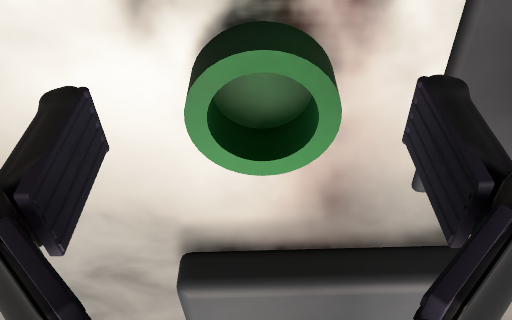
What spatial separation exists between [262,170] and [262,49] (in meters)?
0.053

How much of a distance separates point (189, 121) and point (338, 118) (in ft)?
0.174

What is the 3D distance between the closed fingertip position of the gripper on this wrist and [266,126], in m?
0.046

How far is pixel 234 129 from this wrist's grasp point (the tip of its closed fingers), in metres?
0.042

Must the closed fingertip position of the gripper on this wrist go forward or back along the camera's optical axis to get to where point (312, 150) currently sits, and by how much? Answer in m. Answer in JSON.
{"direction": "forward", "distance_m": 0.028}

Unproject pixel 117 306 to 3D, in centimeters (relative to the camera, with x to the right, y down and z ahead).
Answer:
(-9.2, 9.7, 28.6)

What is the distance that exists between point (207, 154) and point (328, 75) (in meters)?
0.055

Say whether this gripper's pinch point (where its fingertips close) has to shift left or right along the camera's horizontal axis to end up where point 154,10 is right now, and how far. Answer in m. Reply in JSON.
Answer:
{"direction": "left", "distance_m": 0.034}

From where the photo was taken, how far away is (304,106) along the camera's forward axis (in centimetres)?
17.4

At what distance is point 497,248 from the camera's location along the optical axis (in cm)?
8.2

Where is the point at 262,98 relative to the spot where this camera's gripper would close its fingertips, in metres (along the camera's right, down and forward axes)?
(0.003, -0.010, 0.036)

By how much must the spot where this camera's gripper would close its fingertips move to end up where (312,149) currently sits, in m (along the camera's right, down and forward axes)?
(0.022, 0.011, 0.028)

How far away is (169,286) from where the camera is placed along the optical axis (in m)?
0.269

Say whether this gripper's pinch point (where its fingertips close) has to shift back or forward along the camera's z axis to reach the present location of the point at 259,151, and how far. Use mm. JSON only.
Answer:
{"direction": "forward", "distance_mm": 36}

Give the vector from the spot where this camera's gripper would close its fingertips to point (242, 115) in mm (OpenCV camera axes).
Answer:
(-5, -3, 42)

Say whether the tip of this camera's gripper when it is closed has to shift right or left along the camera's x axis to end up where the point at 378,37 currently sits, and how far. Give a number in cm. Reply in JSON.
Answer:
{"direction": "right", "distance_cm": 4.4}

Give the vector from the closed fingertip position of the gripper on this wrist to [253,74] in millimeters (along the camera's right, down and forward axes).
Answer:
(0, -18, 29)

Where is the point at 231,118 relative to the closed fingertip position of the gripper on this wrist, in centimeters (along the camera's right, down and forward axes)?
(-0.9, -0.2, 4.3)

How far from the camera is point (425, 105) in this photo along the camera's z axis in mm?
120

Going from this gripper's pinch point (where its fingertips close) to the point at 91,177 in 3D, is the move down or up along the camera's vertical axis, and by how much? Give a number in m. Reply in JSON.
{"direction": "down", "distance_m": 0.020}
